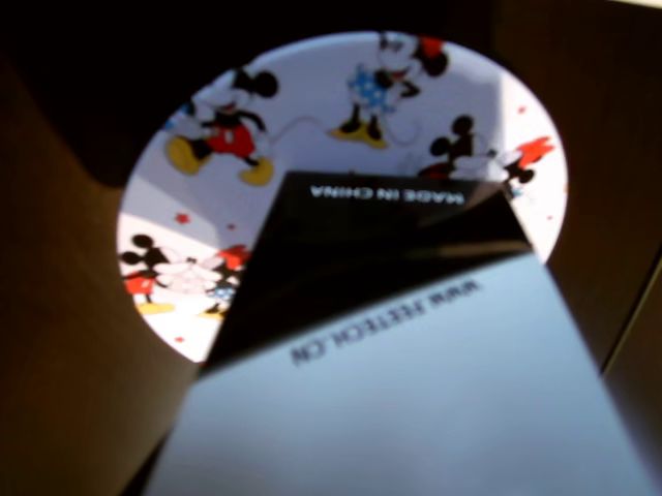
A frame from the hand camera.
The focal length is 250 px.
Estimate the distance between the camera and the spot at 59,225. Measure in cm.

About 8.7 cm.

how about the spot at 64,211, is it farther than 4 cm from the camera

Yes.

the depth at the spot at 91,332, in cm?

About 10.6 cm.

